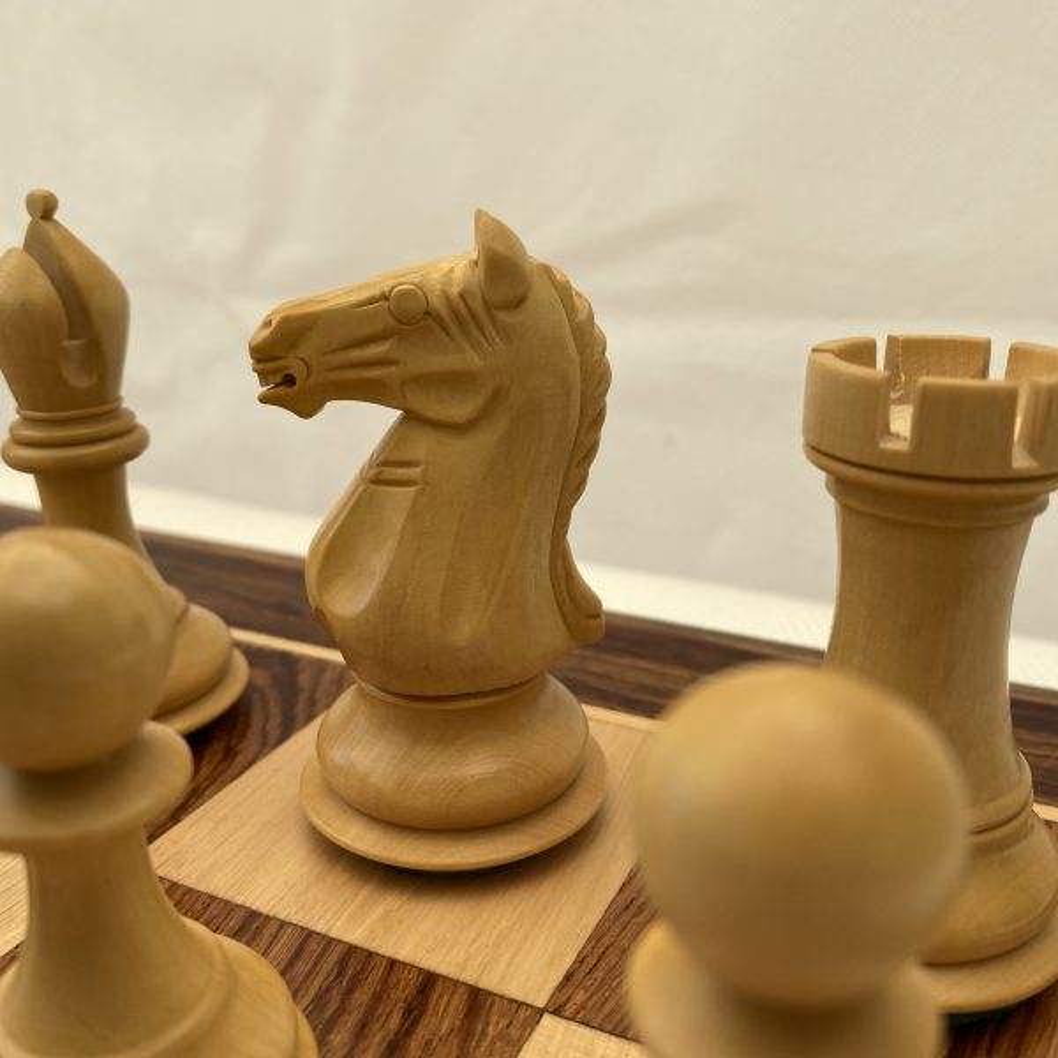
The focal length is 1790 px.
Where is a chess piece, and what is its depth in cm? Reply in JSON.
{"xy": [452, 556], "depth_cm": 17.2}
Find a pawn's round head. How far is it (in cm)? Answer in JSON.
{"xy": [797, 831], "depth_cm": 10.7}
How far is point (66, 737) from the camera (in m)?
0.125
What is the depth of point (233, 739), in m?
0.200
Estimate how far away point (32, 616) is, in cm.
12.2
